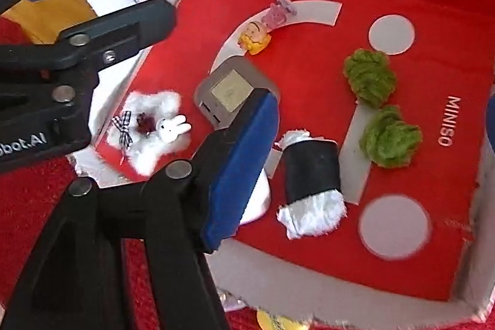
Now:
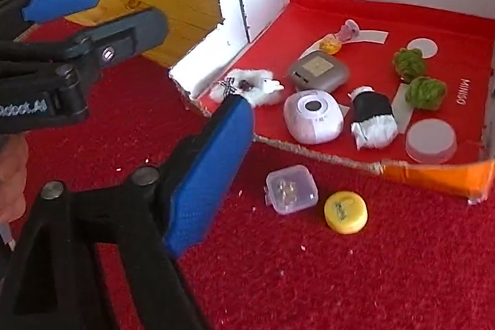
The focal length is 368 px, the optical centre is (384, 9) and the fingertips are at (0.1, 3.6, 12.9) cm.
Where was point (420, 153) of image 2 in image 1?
[376, 254]
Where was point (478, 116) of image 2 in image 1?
[468, 165]
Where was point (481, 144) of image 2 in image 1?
[467, 227]
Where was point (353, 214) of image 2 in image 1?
out of view
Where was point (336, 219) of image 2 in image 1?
out of view
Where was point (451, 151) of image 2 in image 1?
[423, 245]
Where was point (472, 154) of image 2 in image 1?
[452, 246]
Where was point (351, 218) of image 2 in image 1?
out of view
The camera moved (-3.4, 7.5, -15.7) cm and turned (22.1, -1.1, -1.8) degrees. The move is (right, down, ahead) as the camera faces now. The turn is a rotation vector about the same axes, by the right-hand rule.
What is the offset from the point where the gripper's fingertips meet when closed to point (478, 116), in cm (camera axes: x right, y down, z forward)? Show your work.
Same point in image 1: (468, 165)
Lens distortion: significant, but it mostly cancels in the depth
Without the rotation = (468, 165) rotated by (-22.1, 1.1, 1.8) degrees = (493, 384)
Disparity in y = 384 − 116 = 268 px
Pixels from centre = 384 − 9 = 375 px
Depth = (focal length × move down − pixels from centre × move ahead) / disparity = (368 × 7.5 − 375 × (-15.7)) / 268 = (2760 − (-5887.5)) / 268 = 8647.5 / 268 = 32.3 cm
Right of the camera ≈ 8.7 cm
Down from the camera ≈ 9.9 cm
From the fingertips = (right, down, depth) − fingertips = (8.7, 9.9, 32.3) − (0.1, 3.6, 12.9) = (8.6, 6.3, 19.4) cm
Would the fingertips close on that exact spot? no
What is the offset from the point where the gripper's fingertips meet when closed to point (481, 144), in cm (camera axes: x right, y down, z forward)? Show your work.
Same point in image 1: (467, 227)
Lens distortion: significant, but it mostly cancels in the depth
Without the rotation = (467, 227) rotated by (-22.1, 1.1, 1.8) degrees = (499, 500)
Disparity in y = 500 − 144 = 356 px
Pixels from centre = 500 − 9 = 491 px
Depth = (focal length × move down − pixels from centre × move ahead) / disparity = (368 × 7.5 − 491 × (-15.7)) / 356 = (2760 − (-7708.7)) / 356 = 10468.7 / 356 = 29.4 cm
Right of the camera ≈ 8.3 cm
Down from the camera ≈ 11.6 cm
From the fingertips = (right, down, depth) − fingertips = (8.3, 11.6, 29.4) − (0.1, 3.6, 12.9) = (8.2, 8.0, 16.5) cm
Would the fingertips close on that exact spot? no
